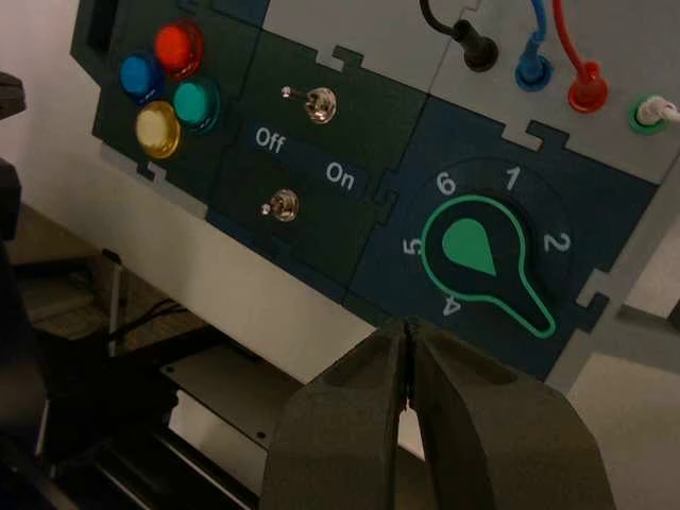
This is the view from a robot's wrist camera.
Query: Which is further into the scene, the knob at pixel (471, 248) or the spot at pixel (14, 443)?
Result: The spot at pixel (14, 443) is farther.
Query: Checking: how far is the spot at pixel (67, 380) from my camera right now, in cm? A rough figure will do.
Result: 36 centimetres.
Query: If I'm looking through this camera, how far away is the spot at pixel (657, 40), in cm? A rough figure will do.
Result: 15 centimetres.
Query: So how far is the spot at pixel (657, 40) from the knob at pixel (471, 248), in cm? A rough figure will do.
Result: approx 10 centimetres
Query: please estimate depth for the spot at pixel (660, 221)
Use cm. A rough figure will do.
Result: About 16 centimetres.
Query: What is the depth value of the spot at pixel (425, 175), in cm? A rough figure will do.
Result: Somewhere near 20 centimetres.
